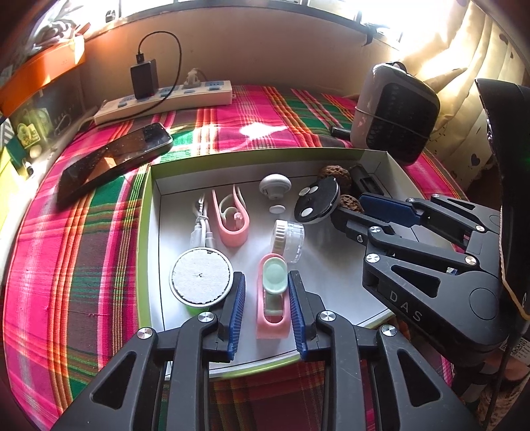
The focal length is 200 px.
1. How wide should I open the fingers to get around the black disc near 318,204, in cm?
4.2 centimetres.
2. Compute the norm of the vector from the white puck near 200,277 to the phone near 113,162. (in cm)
18.1 centimetres.
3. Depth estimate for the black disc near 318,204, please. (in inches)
5.9 inches.
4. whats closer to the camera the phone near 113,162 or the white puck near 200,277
The white puck.
